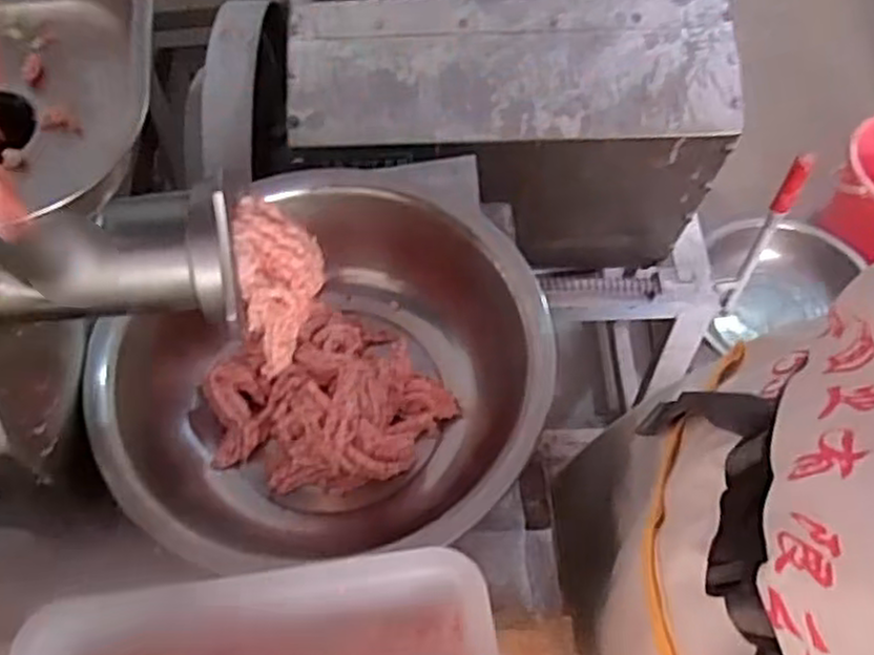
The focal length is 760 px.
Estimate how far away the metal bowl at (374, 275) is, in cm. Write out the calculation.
Edges: (82, 376), (556, 376)
Physical span ≈ 40.5 cm
Span in the image = 556 − 82 = 474 px
Distance = focal length × physical span / span in the image = 760 × 40.5 / 474 = 64.9 cm
